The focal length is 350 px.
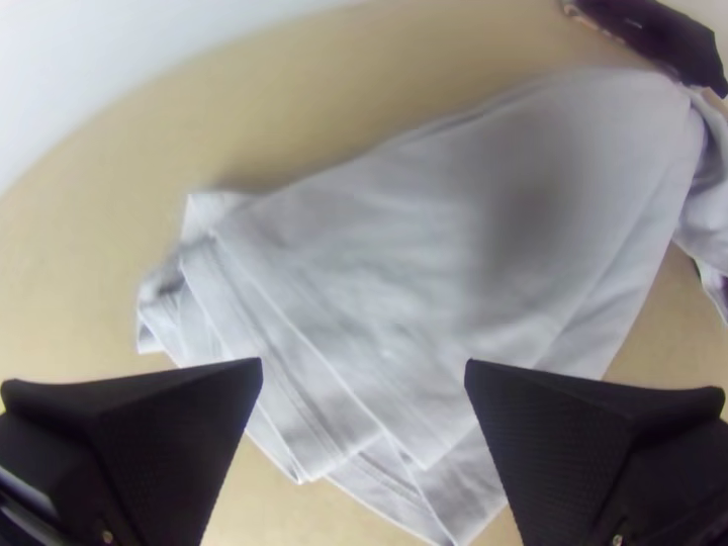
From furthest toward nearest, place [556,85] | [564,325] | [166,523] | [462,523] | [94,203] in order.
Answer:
1. [556,85]
2. [94,203]
3. [564,325]
4. [462,523]
5. [166,523]

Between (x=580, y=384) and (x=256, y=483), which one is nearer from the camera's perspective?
(x=580, y=384)

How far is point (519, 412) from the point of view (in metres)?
0.075

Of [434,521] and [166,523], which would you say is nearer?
[166,523]

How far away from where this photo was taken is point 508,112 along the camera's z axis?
9.41 inches

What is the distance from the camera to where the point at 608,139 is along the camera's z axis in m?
0.232

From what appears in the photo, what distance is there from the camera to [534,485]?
6.4 centimetres

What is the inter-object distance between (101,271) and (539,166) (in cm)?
30.7

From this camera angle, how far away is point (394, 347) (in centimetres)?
15.1

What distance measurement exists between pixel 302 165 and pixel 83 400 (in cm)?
20.0

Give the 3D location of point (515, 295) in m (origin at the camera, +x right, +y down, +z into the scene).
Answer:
(0.076, 0.011, 0.163)

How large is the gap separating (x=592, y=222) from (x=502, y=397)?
161 millimetres

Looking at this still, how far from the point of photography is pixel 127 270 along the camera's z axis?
0.188m

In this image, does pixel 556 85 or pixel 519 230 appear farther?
pixel 556 85

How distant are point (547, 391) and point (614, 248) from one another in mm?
168

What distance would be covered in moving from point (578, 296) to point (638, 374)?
63mm

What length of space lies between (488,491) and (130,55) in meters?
0.609

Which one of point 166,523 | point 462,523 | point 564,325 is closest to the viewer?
point 166,523

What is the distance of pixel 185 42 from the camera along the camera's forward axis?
38.3cm

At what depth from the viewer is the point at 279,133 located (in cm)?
23.6

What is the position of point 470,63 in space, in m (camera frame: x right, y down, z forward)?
(0.103, -0.203, 0.282)

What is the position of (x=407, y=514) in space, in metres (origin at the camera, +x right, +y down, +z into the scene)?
(0.020, 0.107, 0.127)

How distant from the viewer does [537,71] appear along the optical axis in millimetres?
282
